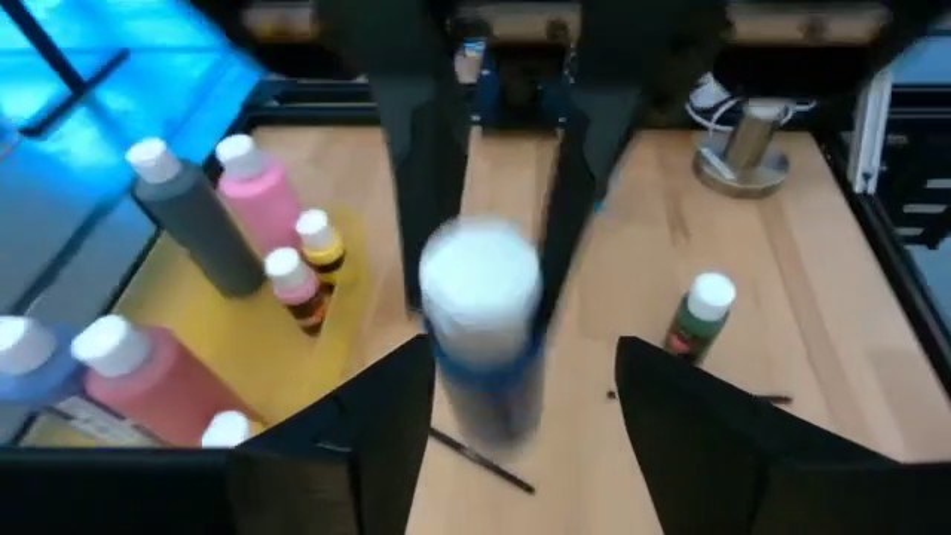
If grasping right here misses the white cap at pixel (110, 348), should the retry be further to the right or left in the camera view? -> Left.
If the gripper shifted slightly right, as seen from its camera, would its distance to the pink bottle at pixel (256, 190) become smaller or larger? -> Larger.
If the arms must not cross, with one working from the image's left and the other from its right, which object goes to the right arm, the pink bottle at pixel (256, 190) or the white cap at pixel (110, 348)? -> The pink bottle.
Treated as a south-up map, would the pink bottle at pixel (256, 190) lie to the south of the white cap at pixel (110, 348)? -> Yes.
